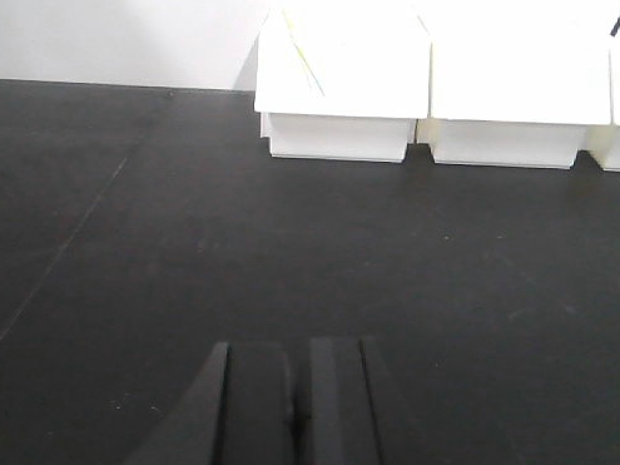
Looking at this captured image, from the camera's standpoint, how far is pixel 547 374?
1.163 feet

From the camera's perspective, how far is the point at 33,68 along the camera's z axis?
78.2 centimetres

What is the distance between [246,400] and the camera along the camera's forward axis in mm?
94

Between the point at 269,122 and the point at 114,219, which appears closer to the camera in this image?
the point at 114,219

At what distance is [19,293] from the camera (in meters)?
0.397

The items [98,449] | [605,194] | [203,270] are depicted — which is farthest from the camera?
[605,194]

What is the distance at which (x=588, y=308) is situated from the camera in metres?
0.410

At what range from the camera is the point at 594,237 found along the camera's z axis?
49.0cm

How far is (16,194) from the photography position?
20.28 inches

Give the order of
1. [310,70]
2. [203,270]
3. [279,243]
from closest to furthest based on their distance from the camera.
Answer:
[203,270] < [279,243] < [310,70]

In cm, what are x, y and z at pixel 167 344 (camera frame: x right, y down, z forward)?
(-8.3, 6.5, 36.1)

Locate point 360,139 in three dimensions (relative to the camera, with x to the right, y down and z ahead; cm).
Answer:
(4.8, -8.7, 58.6)

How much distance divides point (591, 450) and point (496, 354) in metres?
0.073

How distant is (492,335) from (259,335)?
141 mm

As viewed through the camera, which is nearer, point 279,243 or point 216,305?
point 216,305

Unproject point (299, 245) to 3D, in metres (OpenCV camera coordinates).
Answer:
(-0.007, 0.009, 0.461)

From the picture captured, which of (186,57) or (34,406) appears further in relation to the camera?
(186,57)

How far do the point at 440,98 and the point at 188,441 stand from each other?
1.686 ft

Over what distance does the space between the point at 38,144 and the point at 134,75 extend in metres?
0.214

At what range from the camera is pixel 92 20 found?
74.9 centimetres

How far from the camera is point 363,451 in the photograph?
82 mm

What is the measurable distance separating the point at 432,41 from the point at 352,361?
513 mm

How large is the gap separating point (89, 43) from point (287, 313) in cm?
53.8
